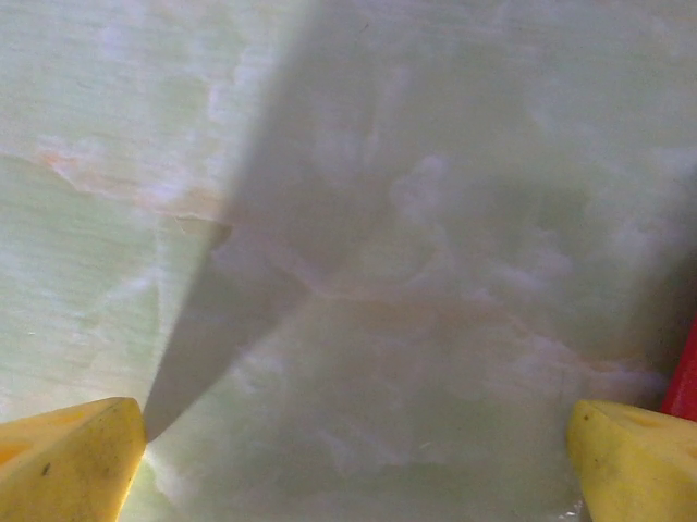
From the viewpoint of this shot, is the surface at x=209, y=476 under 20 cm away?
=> Yes.
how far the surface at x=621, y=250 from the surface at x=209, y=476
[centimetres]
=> 10.4 cm.
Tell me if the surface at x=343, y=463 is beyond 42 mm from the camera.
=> Yes.
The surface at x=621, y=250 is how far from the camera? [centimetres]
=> 9.2 cm.
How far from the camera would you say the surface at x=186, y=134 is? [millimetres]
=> 91 mm.
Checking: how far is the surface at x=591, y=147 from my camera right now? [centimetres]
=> 9.1 cm.
